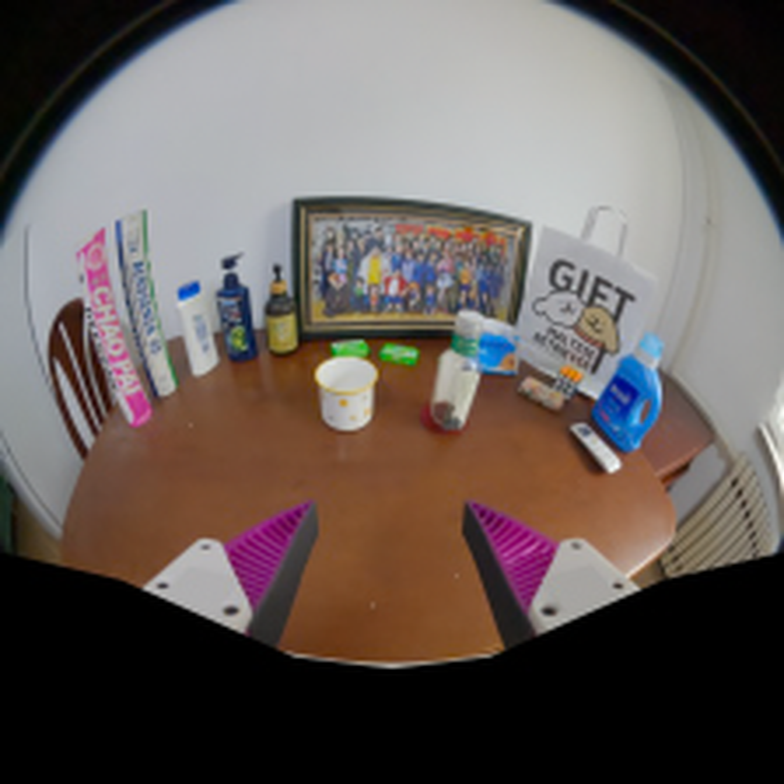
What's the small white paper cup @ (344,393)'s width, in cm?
Maybe 7.9 centimetres.
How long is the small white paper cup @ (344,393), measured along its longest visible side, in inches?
4.7 inches, roughly.
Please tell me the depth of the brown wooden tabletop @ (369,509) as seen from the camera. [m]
Somewhere near 0.385 metres.
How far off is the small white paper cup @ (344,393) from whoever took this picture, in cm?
Approximately 43.8 centimetres.
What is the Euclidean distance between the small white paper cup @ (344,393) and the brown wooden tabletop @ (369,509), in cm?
Somewhere around 16.6 centimetres.
